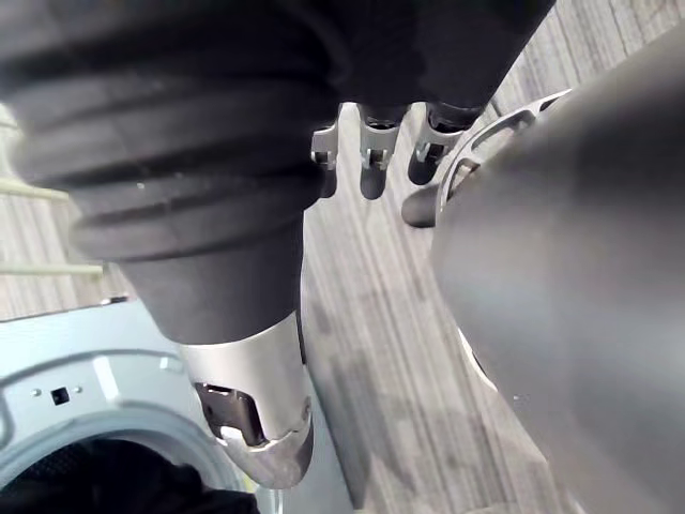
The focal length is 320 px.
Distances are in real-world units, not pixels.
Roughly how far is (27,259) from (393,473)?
51.09 inches

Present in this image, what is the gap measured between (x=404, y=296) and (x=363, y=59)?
0.549 metres

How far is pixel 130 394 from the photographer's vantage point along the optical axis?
1.229 ft

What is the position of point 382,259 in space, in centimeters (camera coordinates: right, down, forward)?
(8.7, -1.7, 59.8)

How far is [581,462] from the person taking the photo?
0.095 meters

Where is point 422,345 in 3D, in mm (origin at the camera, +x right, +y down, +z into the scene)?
(157, 138, 585)

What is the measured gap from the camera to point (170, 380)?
420 mm

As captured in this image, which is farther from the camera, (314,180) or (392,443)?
(392,443)

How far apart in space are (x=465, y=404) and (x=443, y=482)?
0.532 ft

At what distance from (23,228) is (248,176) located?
144.3 centimetres

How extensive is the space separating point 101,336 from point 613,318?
45.3cm

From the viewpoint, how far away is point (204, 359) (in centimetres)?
6.6

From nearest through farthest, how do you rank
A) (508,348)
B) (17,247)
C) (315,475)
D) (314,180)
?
1. (314,180)
2. (508,348)
3. (315,475)
4. (17,247)

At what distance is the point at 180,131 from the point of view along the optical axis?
1.68 inches

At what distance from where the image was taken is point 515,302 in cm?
7.6

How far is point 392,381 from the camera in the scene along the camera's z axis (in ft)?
2.017

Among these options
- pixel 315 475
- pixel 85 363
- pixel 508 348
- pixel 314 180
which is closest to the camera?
pixel 314 180

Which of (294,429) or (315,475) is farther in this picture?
(315,475)

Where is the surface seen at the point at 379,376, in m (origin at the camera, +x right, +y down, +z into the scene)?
(0.085, 0.208, 0.624)

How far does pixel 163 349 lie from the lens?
0.425 metres

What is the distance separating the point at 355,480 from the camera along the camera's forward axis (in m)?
0.667

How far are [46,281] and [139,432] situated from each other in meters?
0.980

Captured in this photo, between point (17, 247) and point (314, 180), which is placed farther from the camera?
point (17, 247)
